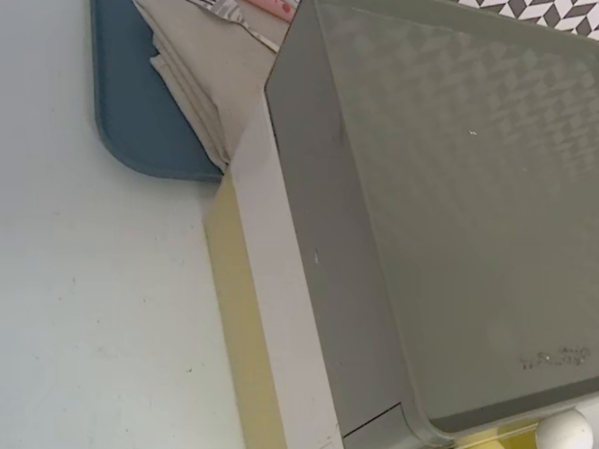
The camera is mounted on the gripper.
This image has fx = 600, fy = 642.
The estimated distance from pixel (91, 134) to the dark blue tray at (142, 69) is 58 millimetres.
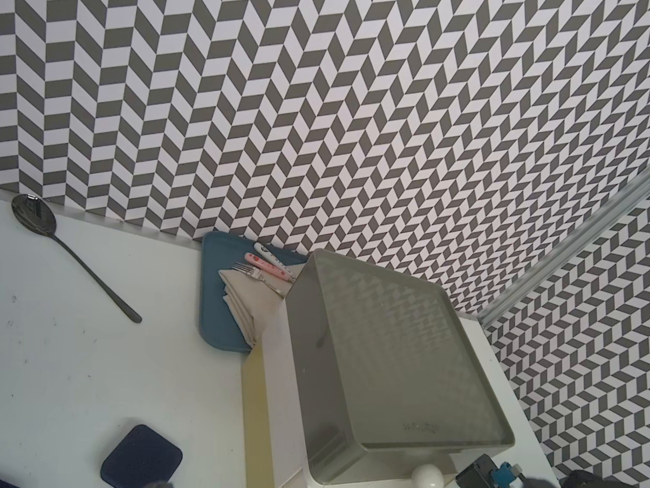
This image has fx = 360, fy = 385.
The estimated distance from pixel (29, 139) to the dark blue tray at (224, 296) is 294 millimetres.
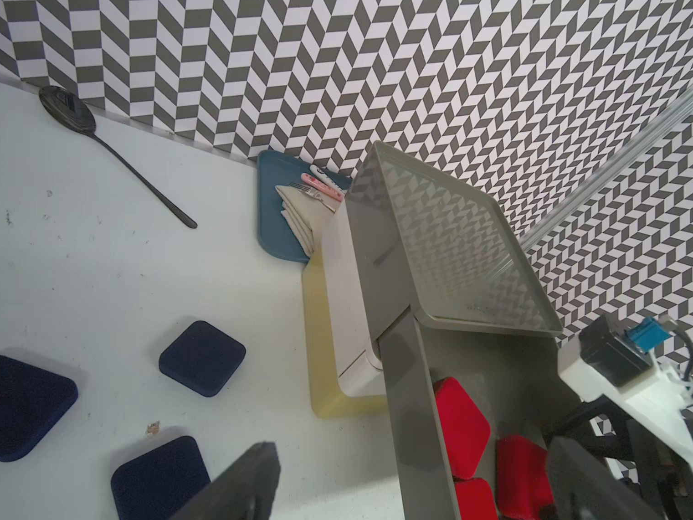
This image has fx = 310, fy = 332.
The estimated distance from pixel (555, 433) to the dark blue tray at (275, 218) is 430 millimetres.
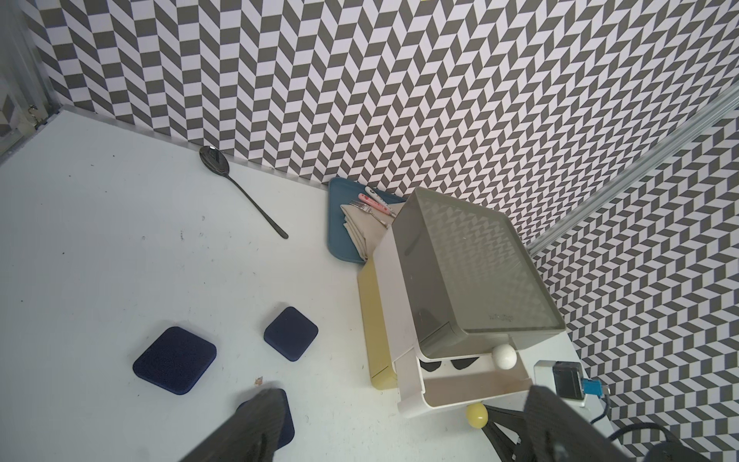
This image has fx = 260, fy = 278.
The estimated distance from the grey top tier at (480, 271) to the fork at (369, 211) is 311 millimetres.
